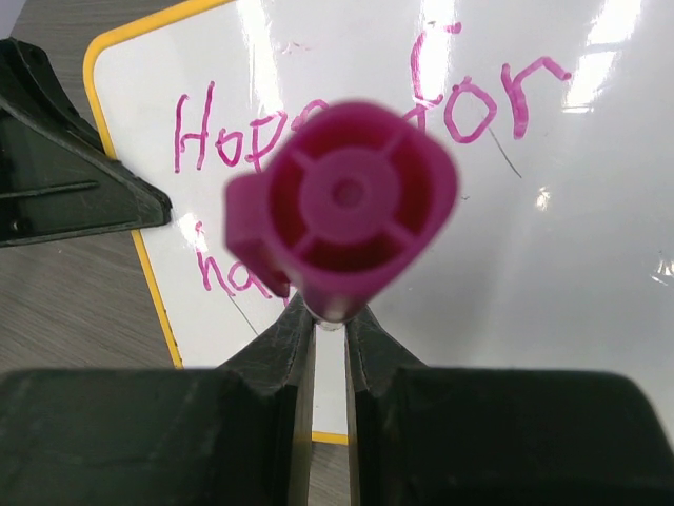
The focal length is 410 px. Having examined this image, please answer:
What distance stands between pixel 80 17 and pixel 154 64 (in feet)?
1.322

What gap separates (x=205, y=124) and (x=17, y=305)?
32.8cm

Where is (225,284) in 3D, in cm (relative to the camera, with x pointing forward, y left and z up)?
(20.4, 5.6, -1.6)

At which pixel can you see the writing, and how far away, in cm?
(205, 137), 18.0 cm

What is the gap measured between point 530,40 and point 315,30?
0.240 feet

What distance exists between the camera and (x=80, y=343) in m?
0.334

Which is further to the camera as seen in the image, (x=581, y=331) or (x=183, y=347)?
(x=183, y=347)

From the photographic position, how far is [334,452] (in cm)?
23.3

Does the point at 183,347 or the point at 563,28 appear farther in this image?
the point at 183,347

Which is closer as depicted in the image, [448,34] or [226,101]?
[448,34]

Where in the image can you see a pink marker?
(342,200)

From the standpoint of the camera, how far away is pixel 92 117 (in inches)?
15.90

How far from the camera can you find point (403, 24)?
13.9 cm

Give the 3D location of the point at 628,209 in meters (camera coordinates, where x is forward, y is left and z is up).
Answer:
(0.133, -0.094, 0.014)

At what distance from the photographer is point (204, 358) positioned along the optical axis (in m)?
0.225

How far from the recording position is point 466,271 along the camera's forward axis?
0.158 m

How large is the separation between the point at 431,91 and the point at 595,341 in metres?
0.107

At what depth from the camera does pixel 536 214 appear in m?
0.143

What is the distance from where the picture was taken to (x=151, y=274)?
8.62 inches
